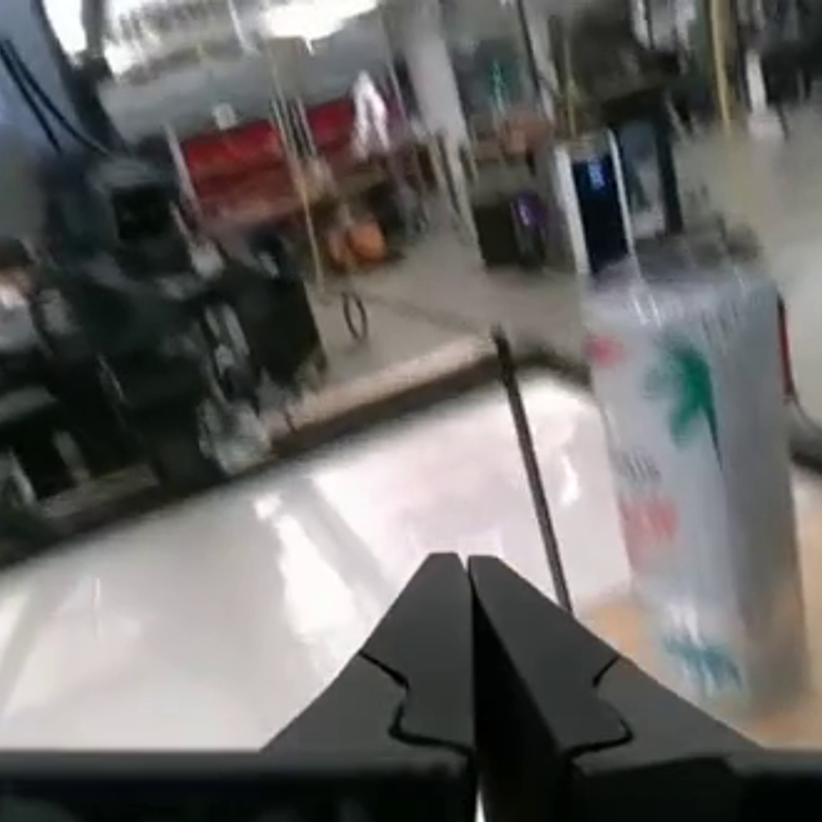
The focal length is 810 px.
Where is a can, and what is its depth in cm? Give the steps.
Position in the image: (681, 312)
Edge pixels: (617, 484), (788, 471)
Apparent size = sqrt((788 - 617)^2 + (484 - 471)^2) = 171 px
Physical size ≈ 5.5 cm
Depth = focal length * physical size / apparent size = 810 * 5.5 / 171 = 26.1 cm
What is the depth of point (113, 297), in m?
0.522
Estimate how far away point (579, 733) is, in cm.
6.2
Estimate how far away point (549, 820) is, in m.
0.067
